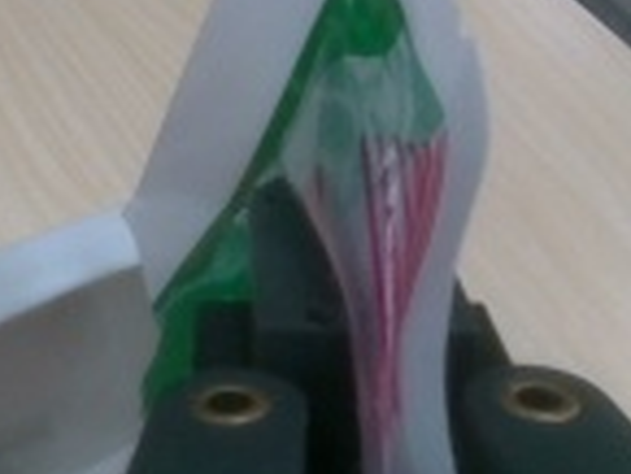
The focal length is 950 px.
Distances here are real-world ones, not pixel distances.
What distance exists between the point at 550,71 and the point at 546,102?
2.6cm

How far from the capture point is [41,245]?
134mm

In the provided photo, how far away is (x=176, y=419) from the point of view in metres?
0.07

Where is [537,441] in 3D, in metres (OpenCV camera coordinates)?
(0.015, 0.014, 0.068)

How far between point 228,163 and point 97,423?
0.292ft

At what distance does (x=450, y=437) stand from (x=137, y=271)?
2.84 inches

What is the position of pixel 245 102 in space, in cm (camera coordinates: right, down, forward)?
(-0.8, -1.5, 10.8)

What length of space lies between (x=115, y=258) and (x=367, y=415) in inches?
2.50

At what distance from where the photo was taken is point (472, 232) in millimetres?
418

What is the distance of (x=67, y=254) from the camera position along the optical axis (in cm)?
13.1

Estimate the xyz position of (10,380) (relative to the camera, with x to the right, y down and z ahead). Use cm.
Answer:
(-4.7, 2.2, 14.4)

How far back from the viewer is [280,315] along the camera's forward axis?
0.08 metres

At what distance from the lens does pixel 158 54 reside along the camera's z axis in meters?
0.44

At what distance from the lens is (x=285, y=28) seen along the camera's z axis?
103 millimetres

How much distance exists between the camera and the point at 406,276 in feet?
0.27

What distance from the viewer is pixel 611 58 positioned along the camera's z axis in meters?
0.53

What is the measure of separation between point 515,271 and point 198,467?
1.178 feet
